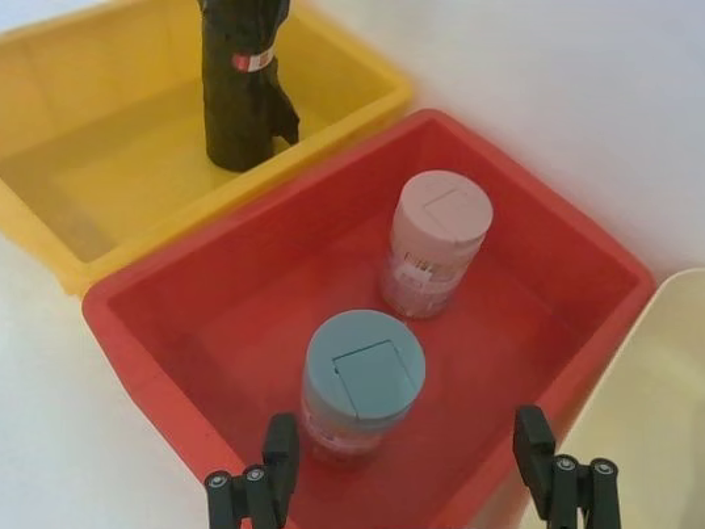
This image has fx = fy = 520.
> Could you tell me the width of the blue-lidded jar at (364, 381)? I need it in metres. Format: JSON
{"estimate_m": 0.048}
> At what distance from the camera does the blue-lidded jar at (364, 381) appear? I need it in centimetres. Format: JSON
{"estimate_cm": 20.4}
